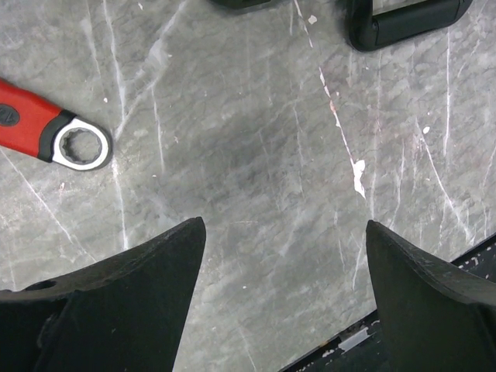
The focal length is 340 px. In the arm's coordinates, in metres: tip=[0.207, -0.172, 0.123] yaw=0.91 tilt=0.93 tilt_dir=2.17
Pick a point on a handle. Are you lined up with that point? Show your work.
Handle: pixel (381, 30)
Spot straight below the gripper: (234, 207)
Offset right in the picture ≈ 0.111 m
Offset up in the picture ≈ 0.141 m
Picture right, in the arm's axes = (cos(yaw), sin(yaw)) = (cos(0.91), sin(0.91)) = (0.614, 0.790)
Picture up, in the arm's axes = (-sin(yaw), cos(yaw)) = (-0.790, 0.614)
Move = offset right × picture right + offset up × picture up = 0.111 × (0.614, 0.790) + 0.141 × (-0.790, 0.614) = (-0.043, 0.174) m
Goal = tip + move = (0.207, -0.172) + (-0.043, 0.174) = (0.164, 0.002) m
Distance to move = √((-0.043)² + 0.174²) = 0.179 m
Lined up (within 0.02 m)? 0.179 ≥ 0.02, so no
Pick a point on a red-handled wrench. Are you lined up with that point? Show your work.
Red-handled wrench: pixel (16, 120)
Spot straight below the gripper: (234, 207)
Offset right in the picture ≈ -0.129 m
Offset up in the picture ≈ 0.054 m
Picture right, in the arm's axes = (cos(yaw), sin(yaw)) = (cos(0.91), sin(0.91)) = (0.614, 0.790)
Picture up, in the arm's axes = (-sin(yaw), cos(yaw)) = (-0.790, 0.614)
Move = offset right × picture right + offset up × picture up = -0.129 × (0.614, 0.790) + 0.054 × (-0.790, 0.614) = (-0.122, -0.069) m
Goal = tip + move = (0.207, -0.172) + (-0.122, -0.069) = (0.085, -0.241) m
Distance to move = √((-0.122)² + (-0.069)²) = 0.140 m
Lined up (within 0.02 m)? 0.140 ≥ 0.02, so no
